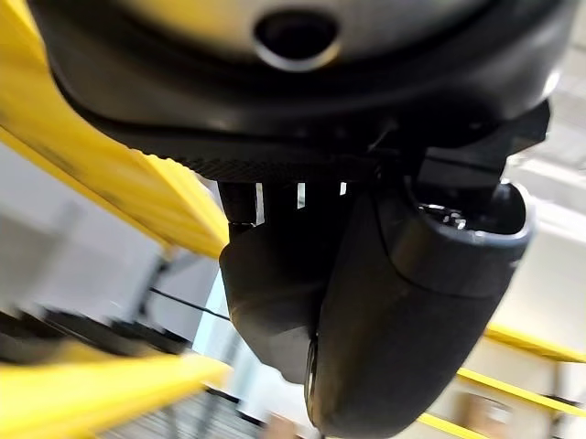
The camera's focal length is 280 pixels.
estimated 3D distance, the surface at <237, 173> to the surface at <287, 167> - 2 cm
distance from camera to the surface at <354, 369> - 8 cm
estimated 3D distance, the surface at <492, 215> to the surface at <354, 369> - 6 cm
